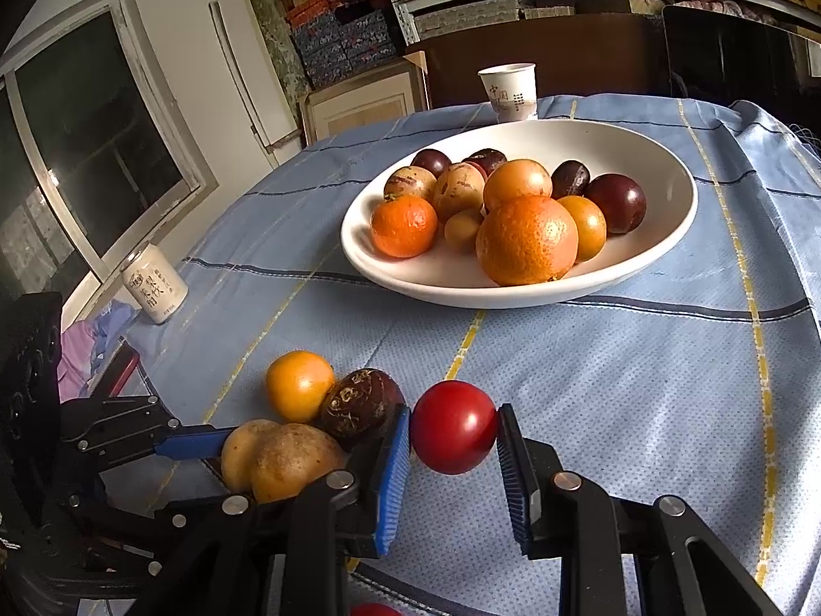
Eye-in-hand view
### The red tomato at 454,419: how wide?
2.9 centimetres

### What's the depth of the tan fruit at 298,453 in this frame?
12.1 centimetres

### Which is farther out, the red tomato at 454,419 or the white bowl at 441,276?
the white bowl

